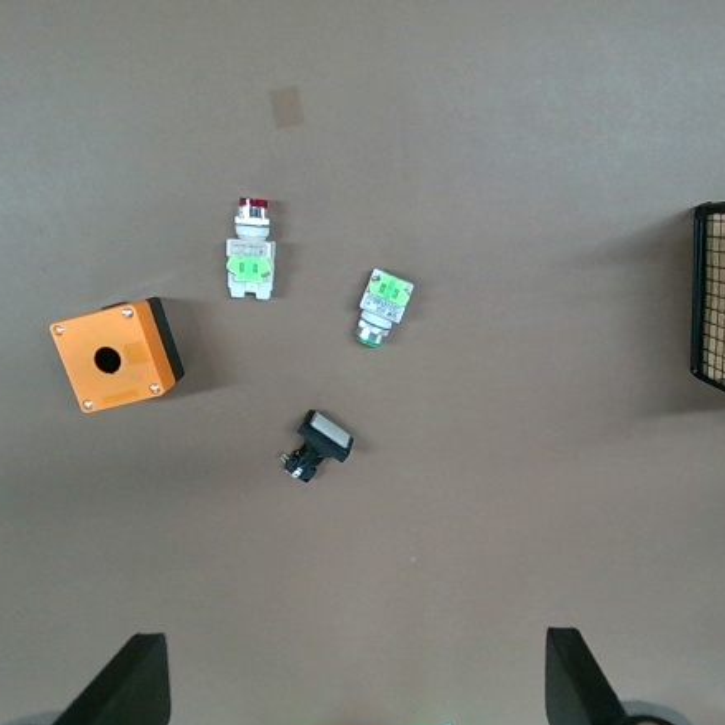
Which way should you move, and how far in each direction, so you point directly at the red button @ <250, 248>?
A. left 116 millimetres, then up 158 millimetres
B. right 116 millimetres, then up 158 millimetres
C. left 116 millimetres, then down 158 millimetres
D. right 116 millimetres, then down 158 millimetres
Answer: A.
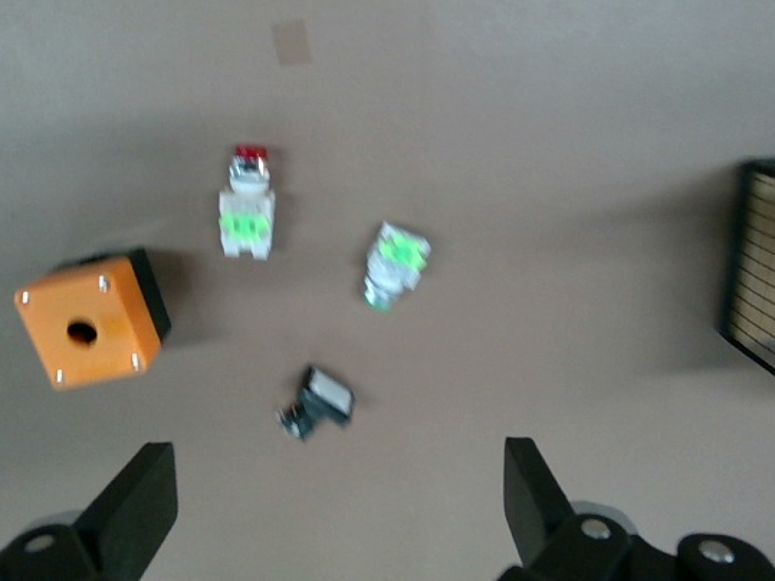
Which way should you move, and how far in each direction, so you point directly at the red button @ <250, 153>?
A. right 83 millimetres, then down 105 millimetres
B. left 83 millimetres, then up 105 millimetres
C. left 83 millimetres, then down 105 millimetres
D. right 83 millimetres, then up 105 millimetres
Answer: B.
